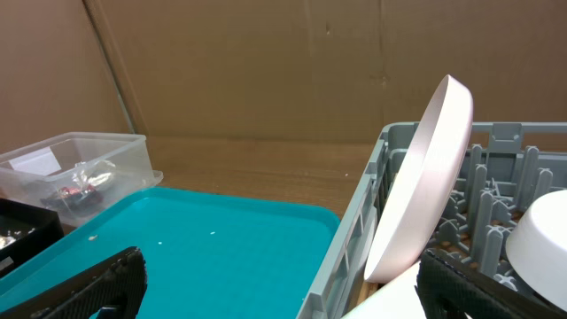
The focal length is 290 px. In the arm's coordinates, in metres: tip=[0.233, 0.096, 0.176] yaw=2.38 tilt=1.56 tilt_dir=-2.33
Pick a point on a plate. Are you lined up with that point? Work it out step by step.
Plate: pixel (424, 177)
Where the gripper would land if it went straight down: below the image
Offset right in the image ~ 0.082 m
Offset up in the image ~ 0.078 m
Image right, in the arm's axes = (cos(yaw), sin(yaw)) = (cos(2.38), sin(2.38)) = (-0.724, 0.690)
Image up, in the arm's axes = (-sin(yaw), cos(yaw)) = (-0.690, -0.724)
Move = offset right * image right + offset up * image up = 0.082 * (-0.724, 0.690) + 0.078 * (-0.690, -0.724) = (-0.113, 0.000) m
New position = tip + move = (0.233, 0.096) + (-0.113, 0.000) = (0.120, 0.096) m
Distance to move = sqrt((-0.113)**2 + 0.000**2) = 0.113 m
Lined up (within 0.02 m)? 0.113 >= 0.02, so no
